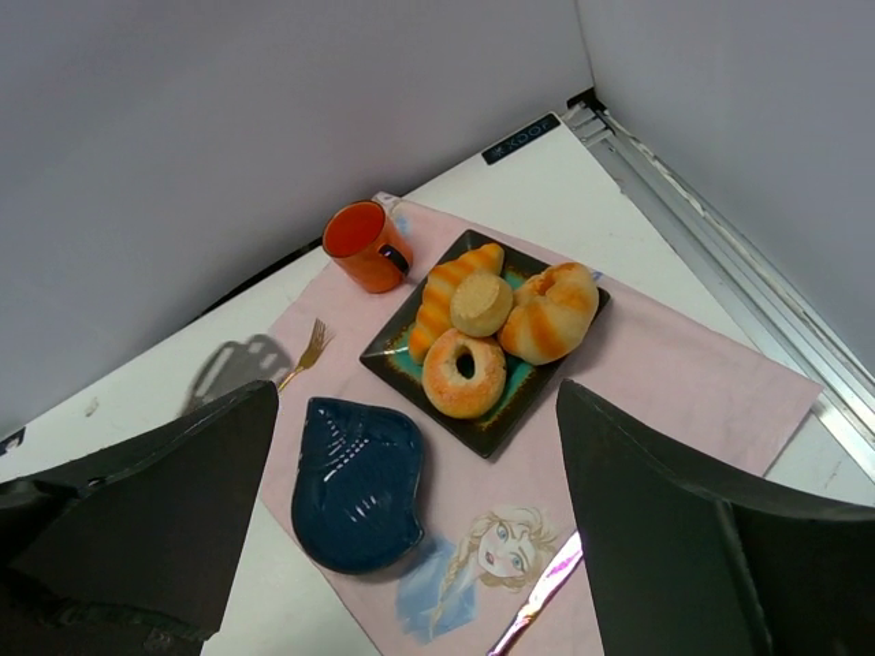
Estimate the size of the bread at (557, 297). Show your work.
Physical size ≈ 10.8 cm
Opposite edges: (529, 361), (573, 262)
Size in the image = √((573 - 529)² + (361 - 262)²) = 108 px
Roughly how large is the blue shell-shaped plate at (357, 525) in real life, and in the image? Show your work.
Physical size ≈ 16.5 cm
Opposite edges: (348, 573), (375, 406)
Size in the image = √((375 - 348)² + (573 - 406)²) = 169 px
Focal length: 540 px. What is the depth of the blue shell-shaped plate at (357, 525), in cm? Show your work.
Distance = focal length · physical size / size in the image = 540 · 16.5 / 169 = 52.7 cm
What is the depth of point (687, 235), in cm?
56.9
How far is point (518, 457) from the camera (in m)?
0.50
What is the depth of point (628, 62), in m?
0.60
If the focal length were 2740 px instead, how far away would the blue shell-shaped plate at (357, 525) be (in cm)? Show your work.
Distance = focal length · physical size / size in the image = 2740 · 16.5 / 169 = 267.5 cm
